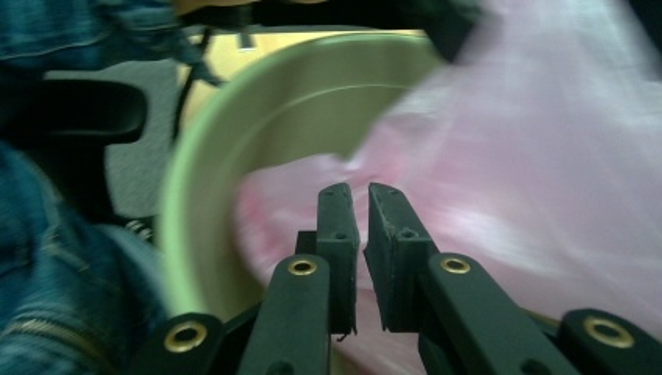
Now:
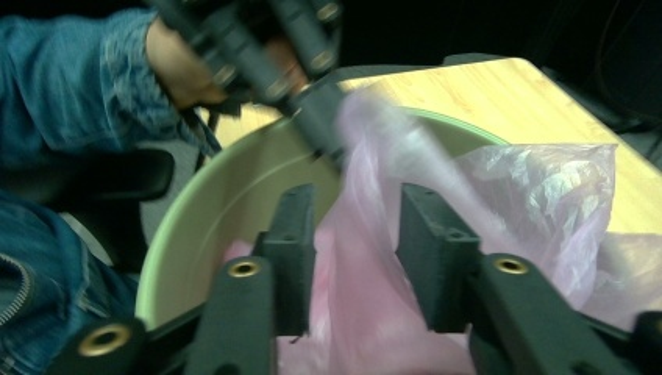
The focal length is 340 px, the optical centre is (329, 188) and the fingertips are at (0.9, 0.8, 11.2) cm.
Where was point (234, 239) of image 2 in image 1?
[258, 168]
